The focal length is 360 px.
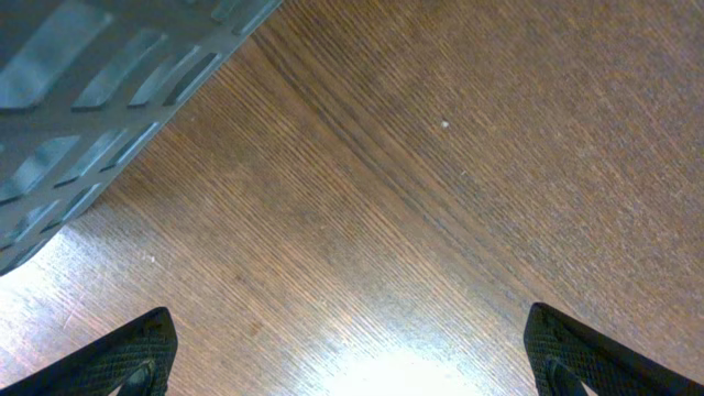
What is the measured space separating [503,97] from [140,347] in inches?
7.11

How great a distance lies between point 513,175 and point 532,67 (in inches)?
2.14

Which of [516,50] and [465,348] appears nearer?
[516,50]

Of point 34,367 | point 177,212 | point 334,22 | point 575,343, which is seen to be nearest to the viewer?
point 575,343

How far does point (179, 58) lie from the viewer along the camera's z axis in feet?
0.407

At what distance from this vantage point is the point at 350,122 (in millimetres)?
184

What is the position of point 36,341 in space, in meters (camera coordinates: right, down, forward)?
(-0.190, 0.086, 0.212)

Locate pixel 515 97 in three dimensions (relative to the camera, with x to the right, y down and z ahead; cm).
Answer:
(8.2, -5.1, 18.0)

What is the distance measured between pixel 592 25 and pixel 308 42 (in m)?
0.139

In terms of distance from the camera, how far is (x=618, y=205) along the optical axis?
0.621 ft

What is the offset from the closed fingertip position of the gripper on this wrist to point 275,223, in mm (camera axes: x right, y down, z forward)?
(-41, -20, 100)

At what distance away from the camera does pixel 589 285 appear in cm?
19.8

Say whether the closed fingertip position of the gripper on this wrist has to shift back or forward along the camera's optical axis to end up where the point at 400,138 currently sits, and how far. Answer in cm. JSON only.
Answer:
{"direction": "forward", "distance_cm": 9.0}

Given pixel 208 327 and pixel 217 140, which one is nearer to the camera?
pixel 217 140

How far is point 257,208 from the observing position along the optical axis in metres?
0.194

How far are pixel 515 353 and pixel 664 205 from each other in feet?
0.375

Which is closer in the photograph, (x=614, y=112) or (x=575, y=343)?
(x=575, y=343)

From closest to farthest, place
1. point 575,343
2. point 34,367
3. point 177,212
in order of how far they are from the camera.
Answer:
point 575,343
point 177,212
point 34,367

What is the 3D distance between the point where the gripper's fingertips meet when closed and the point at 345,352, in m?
0.127

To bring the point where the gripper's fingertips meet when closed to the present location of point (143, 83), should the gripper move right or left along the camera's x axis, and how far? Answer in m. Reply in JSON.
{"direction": "left", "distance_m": 0.067}

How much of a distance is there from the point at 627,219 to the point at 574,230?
29 mm

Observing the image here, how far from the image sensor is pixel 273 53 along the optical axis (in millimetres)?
178

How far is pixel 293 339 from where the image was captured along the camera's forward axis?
0.208 metres

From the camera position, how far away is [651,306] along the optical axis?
200 mm

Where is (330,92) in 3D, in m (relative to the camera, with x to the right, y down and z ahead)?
(-0.011, -0.054, 0.181)

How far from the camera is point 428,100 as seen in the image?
0.181m

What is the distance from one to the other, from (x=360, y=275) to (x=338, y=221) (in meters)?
0.033
